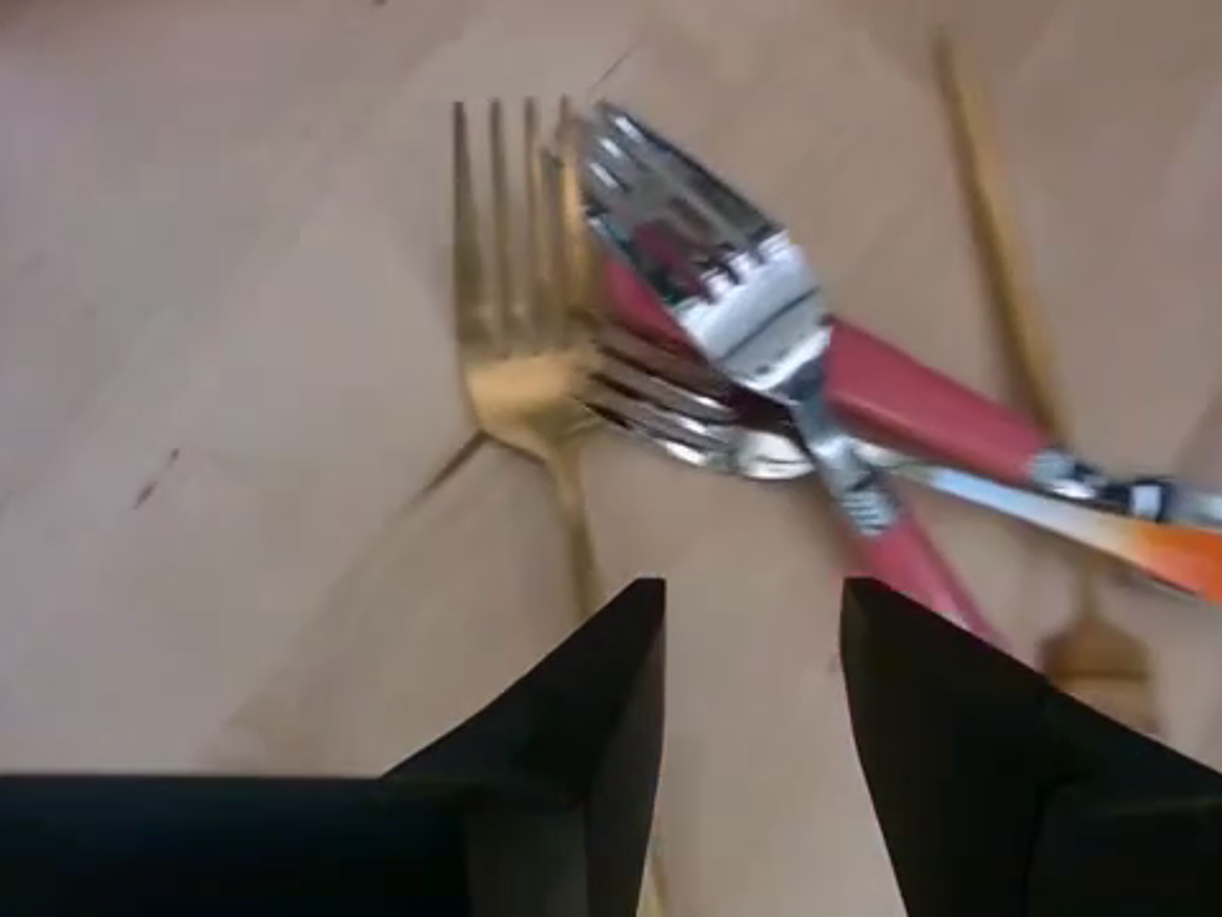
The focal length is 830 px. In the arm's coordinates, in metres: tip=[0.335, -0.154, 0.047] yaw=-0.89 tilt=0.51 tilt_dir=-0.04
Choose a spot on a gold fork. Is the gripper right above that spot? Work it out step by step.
Gold fork: at (528, 294)
Spot straight below the gripper: (630, 572)
Gap right in the picture ≈ -0.020 m
Gap up in the picture ≈ 0.053 m
Picture right, in the arm's axes = (cos(yaw), sin(yaw)) = (cos(-0.89), sin(-0.89)) = (0.629, -0.777)
Picture up, in the arm's axes = (-sin(yaw), cos(yaw)) = (0.777, 0.629)
Move = gap right * picture right + gap up * picture up = -0.020 * (0.629, -0.777) + 0.053 * (0.777, 0.629) = (0.029, 0.049) m
Target = tip + move = (0.335, -0.154) + (0.029, 0.049) = (0.364, -0.105) m
Distance to move = sqrt(0.029^2 + 0.049^2) = 0.057 m
Lined up (within 0.02 m)? 0.057 >= 0.02, so no
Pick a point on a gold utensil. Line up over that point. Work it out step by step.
Gold utensil: at (1093, 658)
Spot straight below the gripper: (630, 572)
Gap right in the picture ≈ 0.113 m
Gap up in the picture ≈ -0.024 m
Picture right, in the arm's axes = (cos(yaw), sin(yaw)) = (cos(-0.89), sin(-0.89)) = (0.629, -0.777)
Picture up, in the arm's axes = (-sin(yaw), cos(yaw)) = (0.777, 0.629)
Move = gap right * picture right + gap up * picture up = 0.113 * (0.629, -0.777) + (-0.024) * (0.777, 0.629) = (0.052, -0.103) m
Target = tip + move = (0.335, -0.154) + (0.052, -0.103) = (0.387, -0.257) m
Distance to move = sqrt(0.052^2 + (-0.103)^2) = 0.115 m
Lined up already (within 0.02 m)? 0.115 >= 0.02, so no
